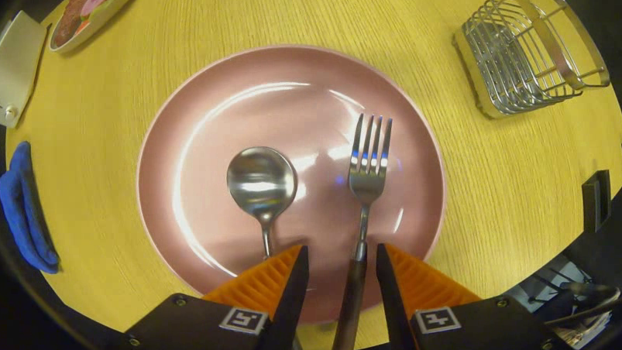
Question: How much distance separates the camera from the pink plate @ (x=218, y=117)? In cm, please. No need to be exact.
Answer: 16cm

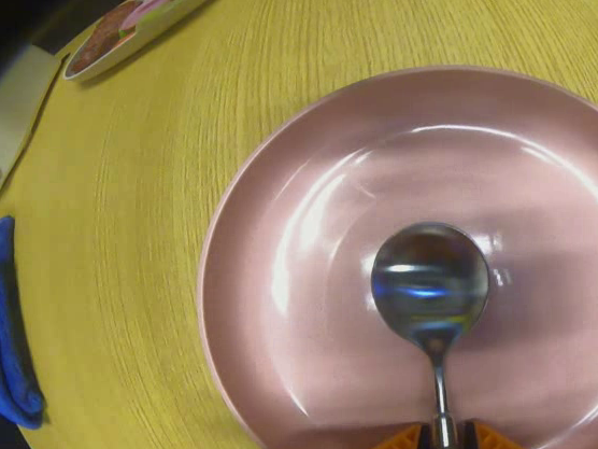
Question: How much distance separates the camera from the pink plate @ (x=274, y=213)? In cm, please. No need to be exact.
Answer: 14cm

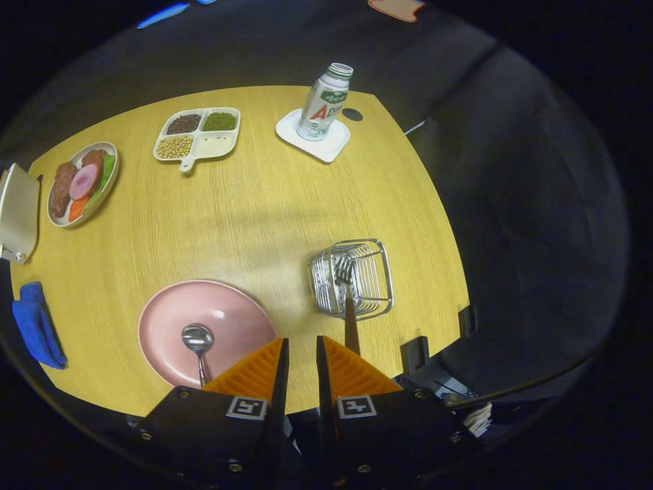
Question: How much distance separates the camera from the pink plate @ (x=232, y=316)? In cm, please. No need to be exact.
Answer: 27cm

